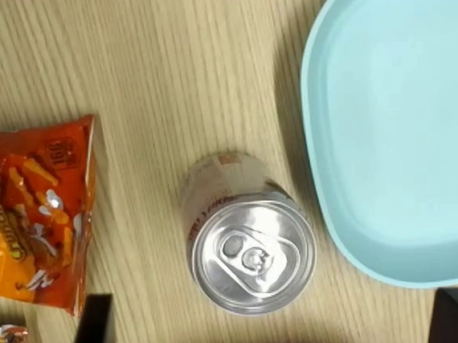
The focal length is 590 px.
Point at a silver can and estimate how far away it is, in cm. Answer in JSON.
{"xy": [244, 223], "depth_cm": 24.4}
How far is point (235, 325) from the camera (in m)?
0.383
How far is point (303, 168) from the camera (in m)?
0.350
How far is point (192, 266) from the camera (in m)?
0.252
